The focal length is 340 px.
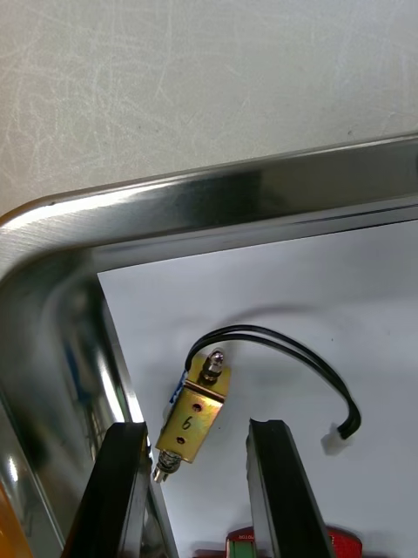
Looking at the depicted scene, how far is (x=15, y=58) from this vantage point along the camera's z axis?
3.59 inches

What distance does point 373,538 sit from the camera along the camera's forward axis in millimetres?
137

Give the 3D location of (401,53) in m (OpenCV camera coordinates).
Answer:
(0.053, -0.057, 0.089)

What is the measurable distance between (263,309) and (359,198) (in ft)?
0.160

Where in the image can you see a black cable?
(323, 369)

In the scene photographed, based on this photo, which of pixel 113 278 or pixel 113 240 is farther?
pixel 113 278

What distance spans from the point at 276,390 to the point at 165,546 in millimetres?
86

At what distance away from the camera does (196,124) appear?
0.312ft

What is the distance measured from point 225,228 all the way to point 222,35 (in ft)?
0.180

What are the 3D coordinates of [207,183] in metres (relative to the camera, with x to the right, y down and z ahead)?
(0.001, -0.018, 0.069)

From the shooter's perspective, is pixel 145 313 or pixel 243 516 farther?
pixel 243 516

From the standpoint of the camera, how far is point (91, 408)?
11.2 cm

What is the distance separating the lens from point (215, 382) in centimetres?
10.4

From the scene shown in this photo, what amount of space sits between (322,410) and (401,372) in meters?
0.029

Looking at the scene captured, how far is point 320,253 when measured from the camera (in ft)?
0.336

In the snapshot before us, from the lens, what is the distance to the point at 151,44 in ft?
0.294

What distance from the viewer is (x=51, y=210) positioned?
0.072 metres

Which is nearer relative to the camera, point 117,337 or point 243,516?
point 117,337
